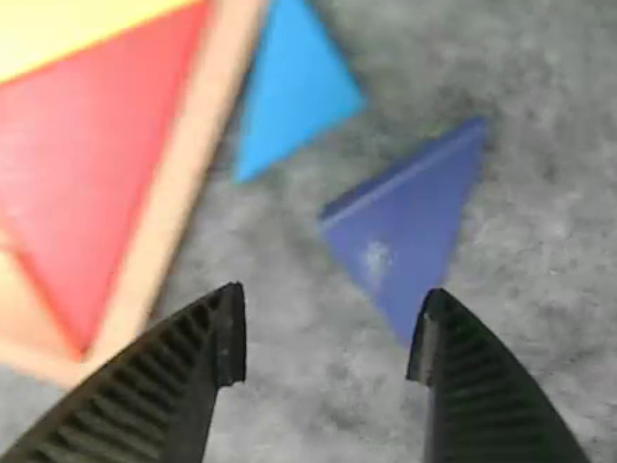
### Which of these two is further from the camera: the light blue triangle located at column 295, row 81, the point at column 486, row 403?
light blue triangle located at column 295, row 81

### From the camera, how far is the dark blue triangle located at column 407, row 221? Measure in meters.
0.158

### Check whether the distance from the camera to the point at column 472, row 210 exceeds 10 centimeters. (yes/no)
yes

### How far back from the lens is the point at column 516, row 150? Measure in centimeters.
15.8

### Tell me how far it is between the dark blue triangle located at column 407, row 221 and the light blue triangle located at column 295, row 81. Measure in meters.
0.045

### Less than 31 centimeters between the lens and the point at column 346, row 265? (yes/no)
yes

